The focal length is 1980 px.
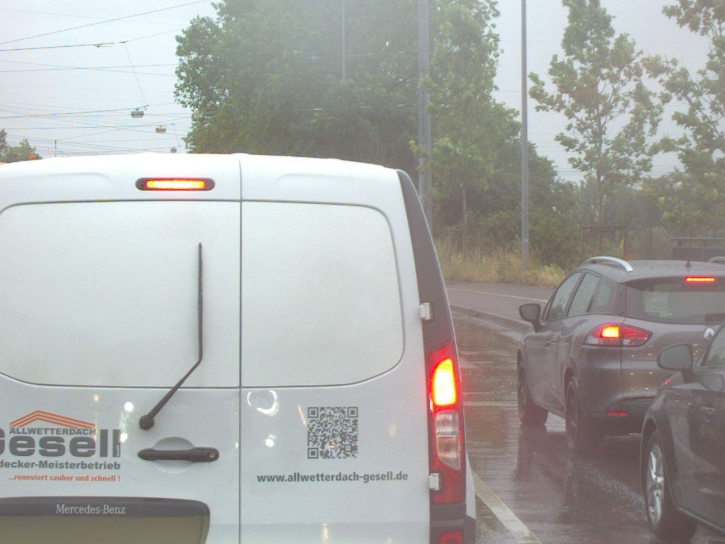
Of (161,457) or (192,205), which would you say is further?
(192,205)

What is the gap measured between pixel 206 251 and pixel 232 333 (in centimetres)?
25

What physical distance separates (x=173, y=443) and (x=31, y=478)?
1.40ft

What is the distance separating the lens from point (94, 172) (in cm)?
582

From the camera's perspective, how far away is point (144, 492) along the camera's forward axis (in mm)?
5744

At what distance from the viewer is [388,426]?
19.1 ft

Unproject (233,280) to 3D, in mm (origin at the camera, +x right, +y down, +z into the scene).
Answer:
(-376, 23, 5773)

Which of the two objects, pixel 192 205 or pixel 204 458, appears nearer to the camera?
pixel 204 458

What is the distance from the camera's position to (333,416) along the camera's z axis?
19.0ft

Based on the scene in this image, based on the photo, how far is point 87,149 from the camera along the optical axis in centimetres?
572

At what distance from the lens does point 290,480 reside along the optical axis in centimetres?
576

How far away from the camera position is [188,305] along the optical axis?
578 cm

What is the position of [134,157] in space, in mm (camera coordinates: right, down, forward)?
(-670, -335, 5805)

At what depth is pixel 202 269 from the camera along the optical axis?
579 cm

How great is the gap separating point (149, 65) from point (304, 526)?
56.2 inches

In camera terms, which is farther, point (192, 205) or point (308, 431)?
point (192, 205)

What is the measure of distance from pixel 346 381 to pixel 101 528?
83cm

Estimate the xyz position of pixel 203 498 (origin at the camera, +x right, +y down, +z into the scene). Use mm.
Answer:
(-464, 657, 5763)

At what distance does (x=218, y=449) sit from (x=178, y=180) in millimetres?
801

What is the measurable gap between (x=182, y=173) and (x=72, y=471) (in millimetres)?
932

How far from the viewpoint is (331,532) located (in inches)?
226
